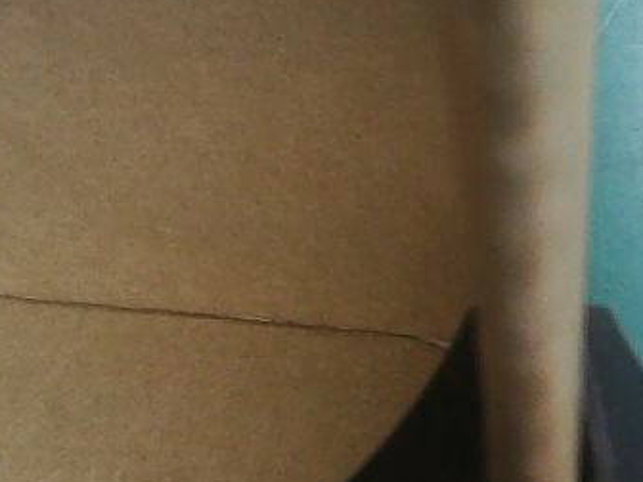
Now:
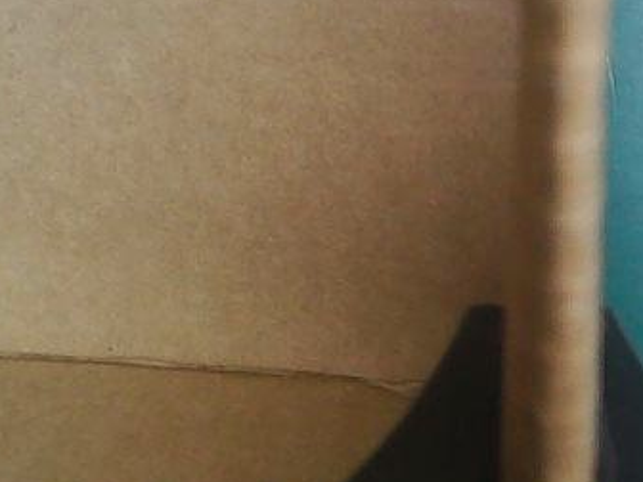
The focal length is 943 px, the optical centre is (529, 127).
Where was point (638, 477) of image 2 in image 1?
on the gripper
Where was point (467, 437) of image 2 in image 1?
on the gripper
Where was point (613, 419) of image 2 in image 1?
on the gripper
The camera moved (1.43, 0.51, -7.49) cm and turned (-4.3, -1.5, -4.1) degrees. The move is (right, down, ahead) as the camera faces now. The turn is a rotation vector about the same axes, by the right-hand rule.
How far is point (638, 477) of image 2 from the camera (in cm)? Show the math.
Same point in image 1: it moves with the camera, so can't triangulate
Estimated depth ≈ 8.1 cm
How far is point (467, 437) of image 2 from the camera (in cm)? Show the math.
Same point in image 1: it moves with the camera, so can't triangulate
Estimated depth ≈ 8.7 cm
